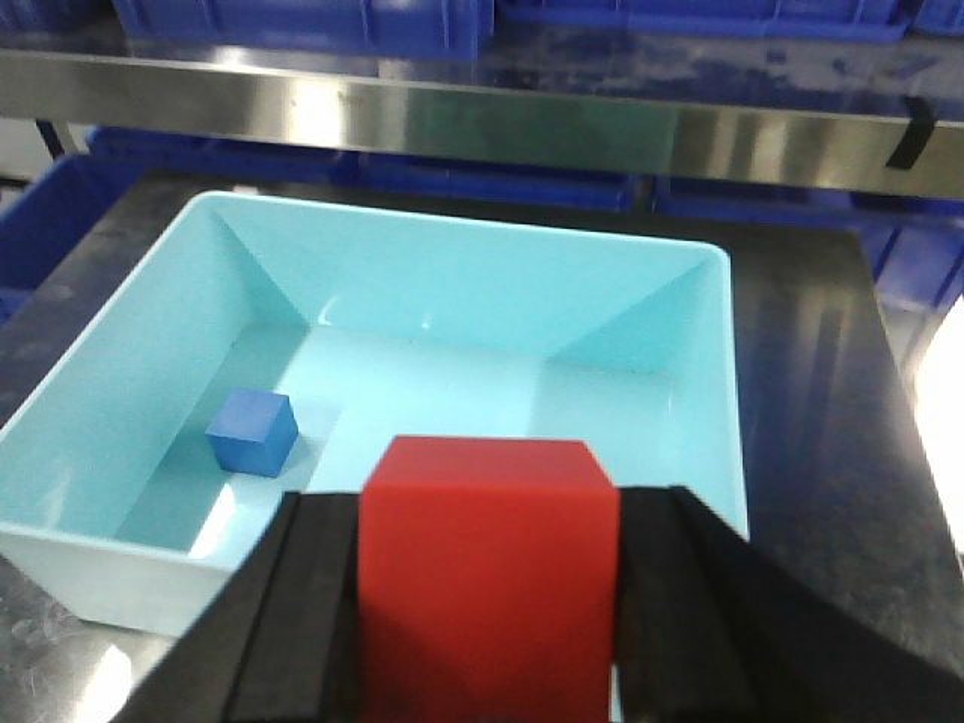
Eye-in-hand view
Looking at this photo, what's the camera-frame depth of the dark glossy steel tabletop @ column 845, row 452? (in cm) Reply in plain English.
The camera sees the dark glossy steel tabletop @ column 845, row 452 at a depth of 44.3 cm.
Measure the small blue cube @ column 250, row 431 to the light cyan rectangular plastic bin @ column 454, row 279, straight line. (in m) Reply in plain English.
The direct distance between the small blue cube @ column 250, row 431 and the light cyan rectangular plastic bin @ column 454, row 279 works out to 0.150 m.
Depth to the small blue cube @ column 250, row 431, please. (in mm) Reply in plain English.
The camera sees the small blue cube @ column 250, row 431 at a depth of 403 mm.
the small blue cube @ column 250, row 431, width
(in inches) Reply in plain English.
The small blue cube @ column 250, row 431 measures 2.0 in across.
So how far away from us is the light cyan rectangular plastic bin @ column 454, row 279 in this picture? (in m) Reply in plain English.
The depth of the light cyan rectangular plastic bin @ column 454, row 279 is 0.462 m.
